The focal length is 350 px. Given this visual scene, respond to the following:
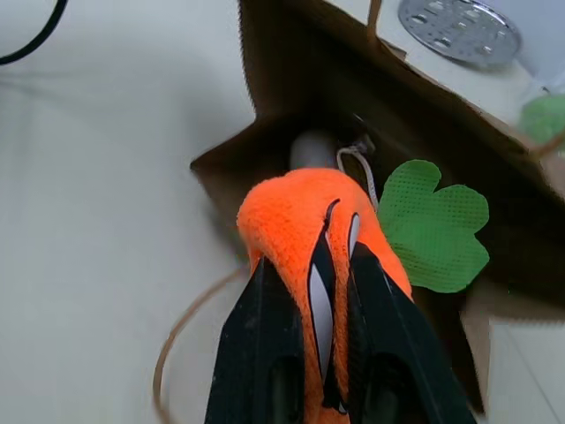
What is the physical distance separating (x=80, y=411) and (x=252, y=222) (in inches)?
5.96

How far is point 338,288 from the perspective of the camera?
74mm

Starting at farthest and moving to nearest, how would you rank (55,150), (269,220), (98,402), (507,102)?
(507,102) → (55,150) → (98,402) → (269,220)

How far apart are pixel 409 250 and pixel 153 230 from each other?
159 millimetres

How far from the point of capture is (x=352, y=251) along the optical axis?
0.079 metres

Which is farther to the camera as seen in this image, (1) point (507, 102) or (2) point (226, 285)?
(1) point (507, 102)

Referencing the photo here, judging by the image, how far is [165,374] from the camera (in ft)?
0.594

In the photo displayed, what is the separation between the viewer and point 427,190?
0.137 m

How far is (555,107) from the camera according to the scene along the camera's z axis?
381 mm

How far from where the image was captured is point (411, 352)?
0.059 metres

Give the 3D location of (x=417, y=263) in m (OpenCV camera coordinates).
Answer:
(0.055, 0.021, 0.137)

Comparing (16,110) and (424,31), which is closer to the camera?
(16,110)

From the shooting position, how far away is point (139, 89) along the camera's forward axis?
289 mm

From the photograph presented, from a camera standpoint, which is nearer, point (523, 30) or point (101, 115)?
point (101, 115)

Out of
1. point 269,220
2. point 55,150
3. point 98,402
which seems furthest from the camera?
point 55,150

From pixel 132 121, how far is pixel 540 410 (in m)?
0.356

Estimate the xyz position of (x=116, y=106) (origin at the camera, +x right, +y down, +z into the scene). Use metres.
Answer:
(-0.128, -0.083, 0.273)

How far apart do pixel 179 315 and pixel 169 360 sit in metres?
0.025

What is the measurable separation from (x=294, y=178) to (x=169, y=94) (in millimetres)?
242

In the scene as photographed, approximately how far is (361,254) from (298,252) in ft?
0.052

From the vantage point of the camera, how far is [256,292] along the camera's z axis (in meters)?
0.068

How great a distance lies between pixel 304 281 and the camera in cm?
6.9

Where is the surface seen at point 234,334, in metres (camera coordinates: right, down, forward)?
(-0.008, 0.022, 0.063)
